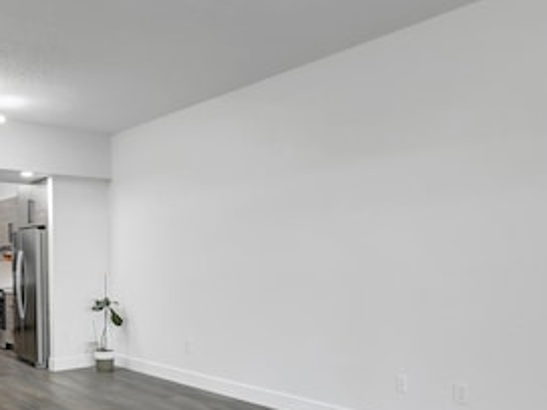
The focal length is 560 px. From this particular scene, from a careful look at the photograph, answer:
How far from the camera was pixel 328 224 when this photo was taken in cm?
468

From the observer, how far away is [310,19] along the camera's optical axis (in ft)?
13.2

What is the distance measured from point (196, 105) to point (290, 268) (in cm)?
208

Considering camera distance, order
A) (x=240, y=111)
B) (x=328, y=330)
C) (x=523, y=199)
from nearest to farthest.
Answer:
(x=523, y=199) → (x=328, y=330) → (x=240, y=111)

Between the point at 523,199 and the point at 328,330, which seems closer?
the point at 523,199

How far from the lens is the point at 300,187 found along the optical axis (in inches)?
193

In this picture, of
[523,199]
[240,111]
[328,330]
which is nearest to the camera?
[523,199]

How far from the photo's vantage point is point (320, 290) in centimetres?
467

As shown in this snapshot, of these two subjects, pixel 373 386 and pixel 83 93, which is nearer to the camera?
pixel 373 386

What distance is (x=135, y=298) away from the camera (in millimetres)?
6428

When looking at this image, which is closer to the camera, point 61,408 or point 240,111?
point 61,408

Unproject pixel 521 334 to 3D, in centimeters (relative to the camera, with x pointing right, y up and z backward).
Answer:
(143, -79, -373)

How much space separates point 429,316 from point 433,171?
0.98 meters

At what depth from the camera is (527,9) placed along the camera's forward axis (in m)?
3.87

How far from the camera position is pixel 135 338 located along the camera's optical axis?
6390 millimetres

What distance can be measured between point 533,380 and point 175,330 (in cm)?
341

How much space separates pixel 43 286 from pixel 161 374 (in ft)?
6.06

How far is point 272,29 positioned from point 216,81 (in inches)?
47.2

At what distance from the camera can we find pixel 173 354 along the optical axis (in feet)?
19.4

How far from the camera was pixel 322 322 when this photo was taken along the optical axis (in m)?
4.63

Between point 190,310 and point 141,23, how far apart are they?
3.05 m

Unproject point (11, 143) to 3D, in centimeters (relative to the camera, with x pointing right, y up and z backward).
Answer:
(-291, 69, -585)

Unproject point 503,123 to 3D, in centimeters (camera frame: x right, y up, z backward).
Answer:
(135, 48, -392)
